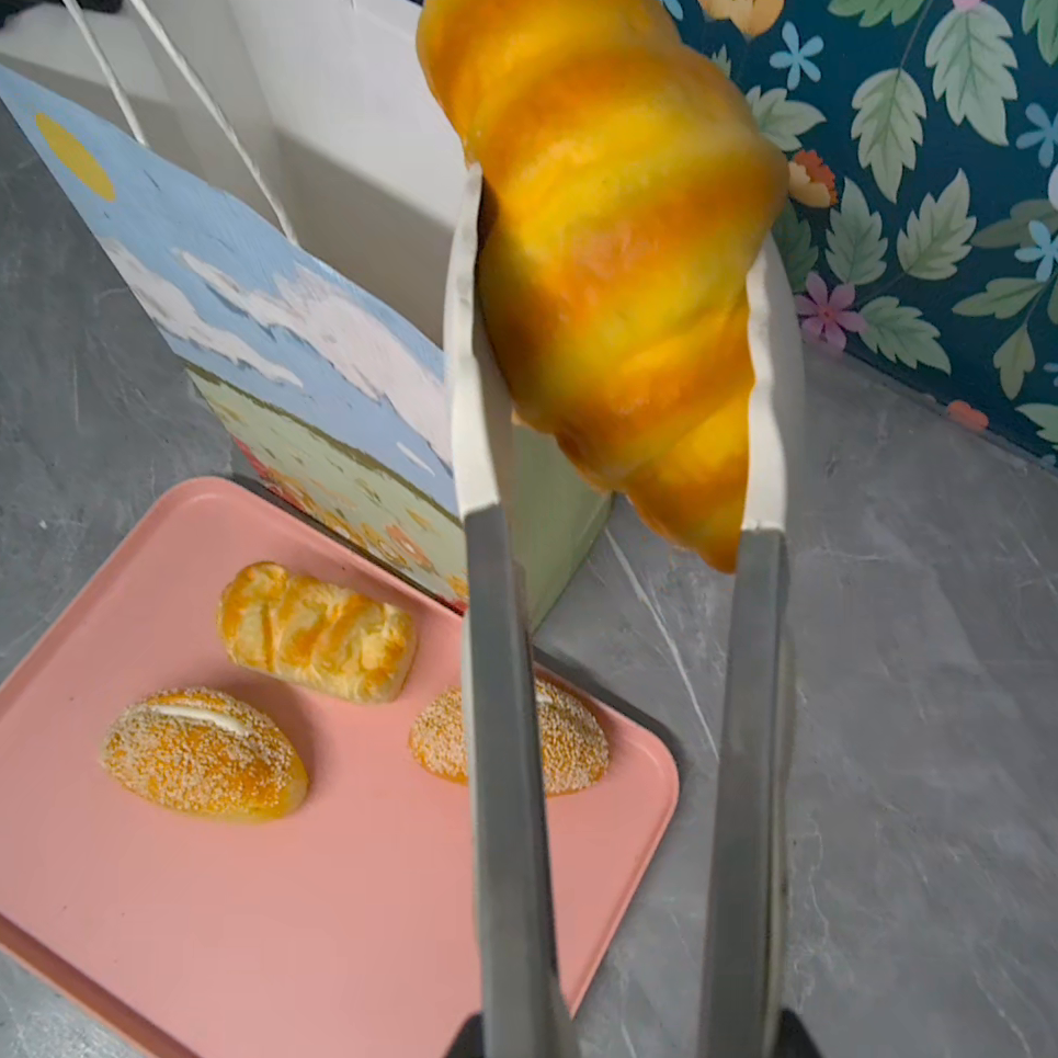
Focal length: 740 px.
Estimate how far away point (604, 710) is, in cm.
45.6
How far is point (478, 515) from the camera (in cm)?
10.2
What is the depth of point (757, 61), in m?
0.462
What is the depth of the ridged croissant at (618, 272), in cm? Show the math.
Physical size ≈ 4.7 cm
Edge pixels: (481, 306), (767, 237)
Size in the image = √((767 - 481)² + (306 - 237)²) = 294 px
Distance = focal length · physical size / size in the image = 740 · 4.7 / 294 = 11.8 cm
